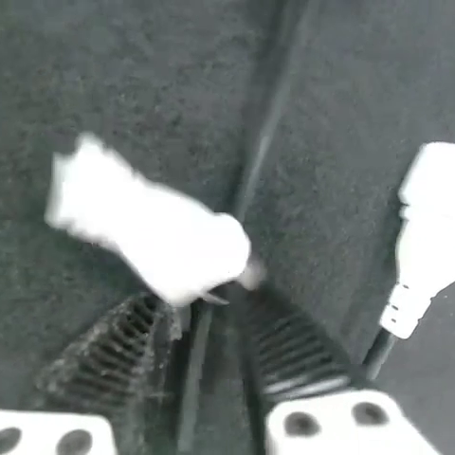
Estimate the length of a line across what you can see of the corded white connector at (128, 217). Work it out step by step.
Physical size ≈ 5.1 cm
Edge pixels: (53, 174), (233, 279)
Size in pixels = √((233 - 53)² + (279 - 174)²) = 208 px
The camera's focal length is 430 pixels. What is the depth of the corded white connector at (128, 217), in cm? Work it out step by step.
Distance from the camera = focal length × physical size / size in pixels = 430 × 5.1 / 208 = 10.5 cm
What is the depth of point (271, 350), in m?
0.095
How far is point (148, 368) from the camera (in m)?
0.092
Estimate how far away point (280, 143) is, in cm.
10.9
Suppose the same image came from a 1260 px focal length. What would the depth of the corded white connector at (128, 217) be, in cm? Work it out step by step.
Distance from the camera = focal length × physical size / size in pixels = 1260 × 5.1 / 208 = 30.9 cm
